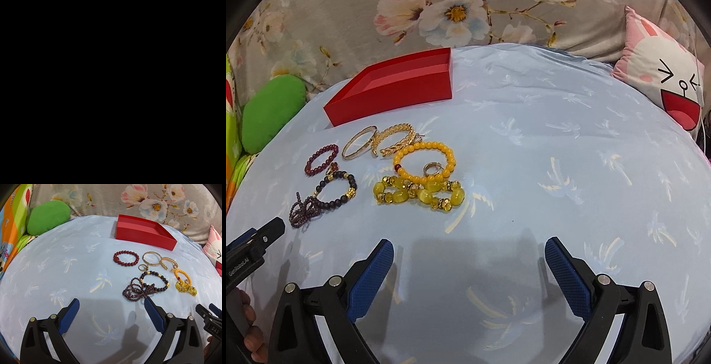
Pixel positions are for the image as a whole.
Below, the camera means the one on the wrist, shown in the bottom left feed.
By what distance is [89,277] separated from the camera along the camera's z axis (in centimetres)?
16.6

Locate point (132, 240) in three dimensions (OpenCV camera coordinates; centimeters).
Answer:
(7.1, -11.2, 26.5)

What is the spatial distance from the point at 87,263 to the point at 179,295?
229 mm

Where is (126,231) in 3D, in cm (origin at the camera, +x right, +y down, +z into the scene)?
(5.0, -13.5, 24.6)

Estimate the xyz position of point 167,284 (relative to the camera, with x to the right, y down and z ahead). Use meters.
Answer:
(0.125, 0.024, 0.159)

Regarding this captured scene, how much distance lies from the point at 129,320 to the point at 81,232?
34.7 cm

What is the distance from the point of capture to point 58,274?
16.6 cm

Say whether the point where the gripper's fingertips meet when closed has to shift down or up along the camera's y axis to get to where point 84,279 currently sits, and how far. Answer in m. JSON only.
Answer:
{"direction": "up", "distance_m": 0.024}

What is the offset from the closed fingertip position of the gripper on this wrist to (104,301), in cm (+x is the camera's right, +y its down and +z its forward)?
(-1.2, 1.2, 0.5)

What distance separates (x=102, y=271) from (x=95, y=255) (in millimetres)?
56

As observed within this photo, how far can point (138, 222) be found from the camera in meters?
0.40

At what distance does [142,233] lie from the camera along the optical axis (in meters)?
0.24

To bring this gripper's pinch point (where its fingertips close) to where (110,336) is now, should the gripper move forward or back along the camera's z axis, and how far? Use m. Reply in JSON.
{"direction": "back", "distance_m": 0.032}

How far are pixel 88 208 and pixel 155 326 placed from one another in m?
0.71

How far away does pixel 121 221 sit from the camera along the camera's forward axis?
41.7cm

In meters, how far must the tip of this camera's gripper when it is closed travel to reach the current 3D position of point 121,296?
0.02

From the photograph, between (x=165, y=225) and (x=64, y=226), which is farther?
(x=165, y=225)

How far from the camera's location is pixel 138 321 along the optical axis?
0.12 meters

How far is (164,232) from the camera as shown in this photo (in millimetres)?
328

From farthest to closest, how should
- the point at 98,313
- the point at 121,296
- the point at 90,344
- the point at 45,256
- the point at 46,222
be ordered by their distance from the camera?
the point at 46,222 > the point at 45,256 > the point at 121,296 > the point at 98,313 > the point at 90,344

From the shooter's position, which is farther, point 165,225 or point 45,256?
point 165,225

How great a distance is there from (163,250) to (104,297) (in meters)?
0.26

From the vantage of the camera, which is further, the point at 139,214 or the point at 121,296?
the point at 139,214

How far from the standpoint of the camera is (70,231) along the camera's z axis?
0.32 m

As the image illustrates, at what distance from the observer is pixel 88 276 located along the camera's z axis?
16.8 centimetres

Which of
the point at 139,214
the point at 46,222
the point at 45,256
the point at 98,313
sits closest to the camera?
the point at 98,313

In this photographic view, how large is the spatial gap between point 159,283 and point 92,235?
26.6 cm
